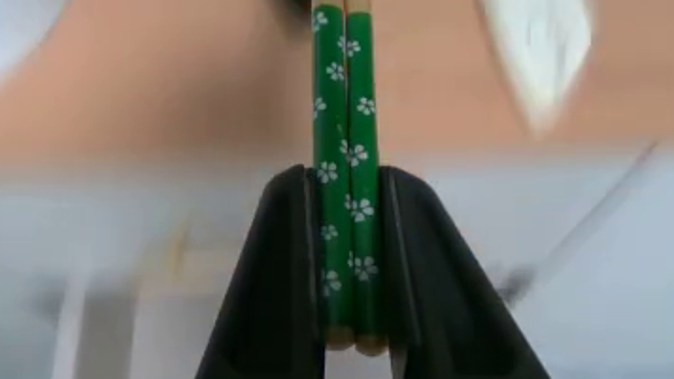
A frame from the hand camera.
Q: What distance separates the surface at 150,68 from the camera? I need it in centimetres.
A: 28.3
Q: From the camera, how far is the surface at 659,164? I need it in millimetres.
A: 312
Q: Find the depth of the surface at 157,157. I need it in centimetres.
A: 26.4
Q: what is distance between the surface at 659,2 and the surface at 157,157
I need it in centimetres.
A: 24.6
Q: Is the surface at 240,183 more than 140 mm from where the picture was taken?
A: yes
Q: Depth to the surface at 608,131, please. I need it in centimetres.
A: 27.2
